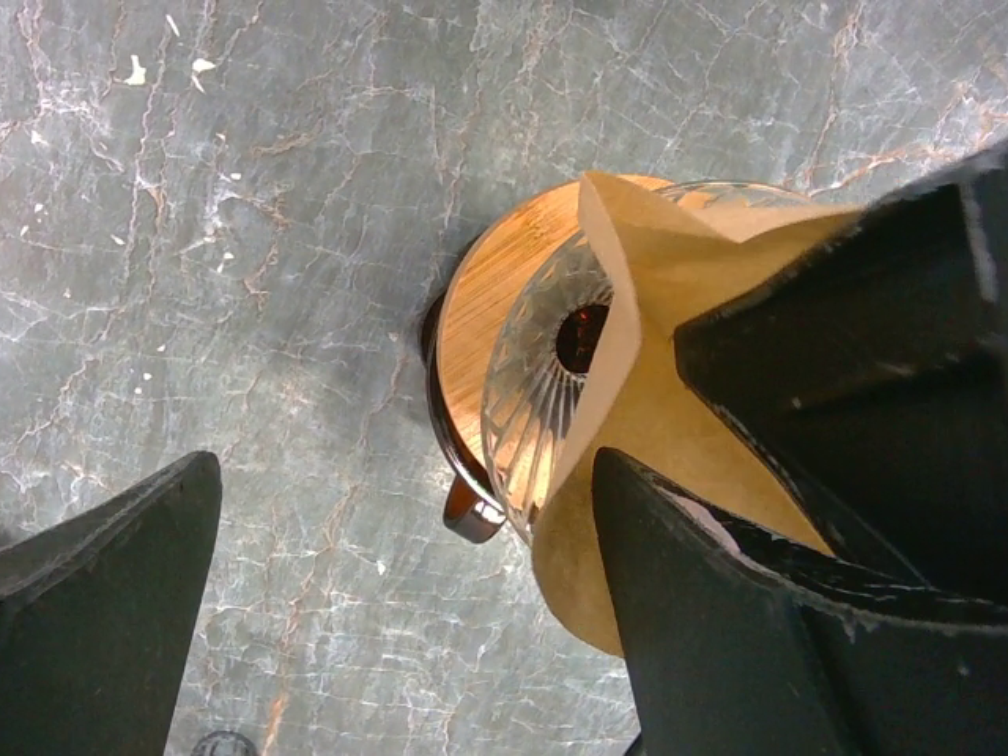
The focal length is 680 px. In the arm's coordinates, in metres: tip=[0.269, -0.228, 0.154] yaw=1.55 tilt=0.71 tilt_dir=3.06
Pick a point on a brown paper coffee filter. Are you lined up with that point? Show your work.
Brown paper coffee filter: at (678, 276)
Spot straight below the gripper: (390, 365)
Error right in the image ≈ 0.058 m
Error up in the image ≈ 0.040 m
Image right, in the arm's axes = (cos(yaw), sin(yaw)) = (cos(1.55), sin(1.55)) = (0.021, 1.000)
Image up, in the arm's axes = (-sin(yaw), cos(yaw)) = (-1.000, 0.021)
Move = error right · image right + error up · image up = 0.058 · (0.021, 1.000) + 0.040 · (-1.000, 0.021) = (-0.039, 0.059) m
Goal = tip + move = (0.269, -0.228) + (-0.039, 0.059) = (0.230, -0.169) m
Distance to move = √((-0.039)² + 0.059²) = 0.071 m
Lined up (within 0.02 m)? 0.071 ≥ 0.02, so no
